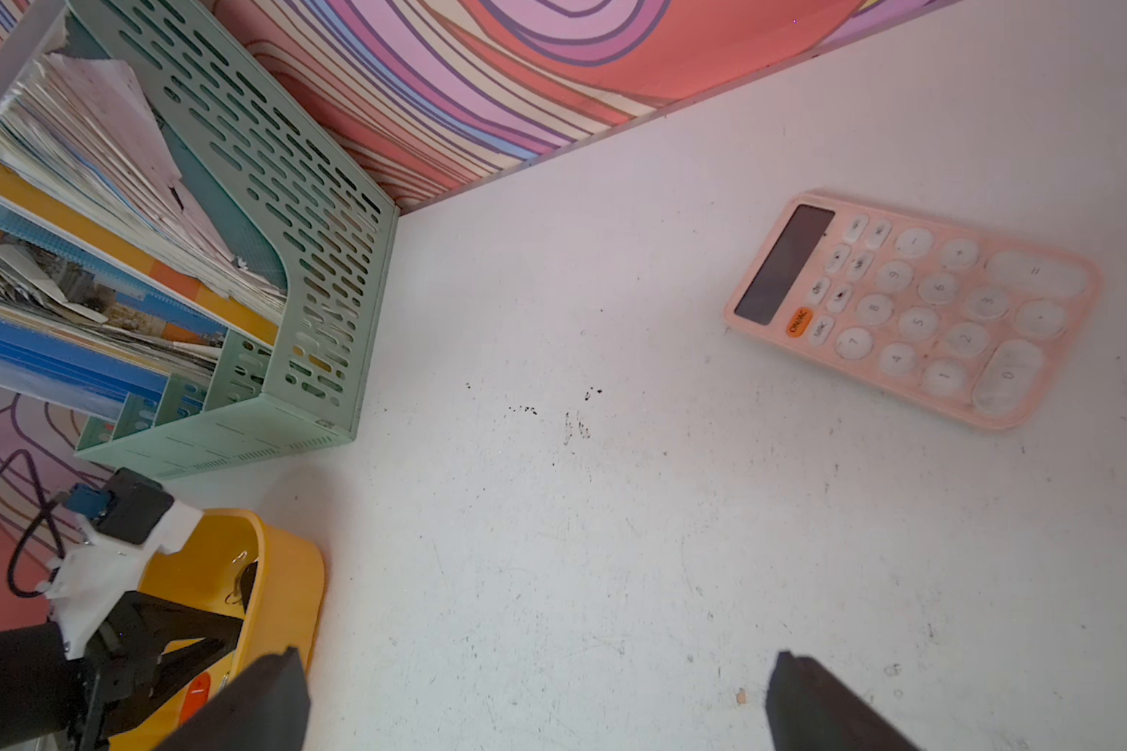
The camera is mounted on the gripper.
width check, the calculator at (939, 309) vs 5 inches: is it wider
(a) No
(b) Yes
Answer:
a
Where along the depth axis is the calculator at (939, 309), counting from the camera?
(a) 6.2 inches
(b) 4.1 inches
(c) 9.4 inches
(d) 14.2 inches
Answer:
c
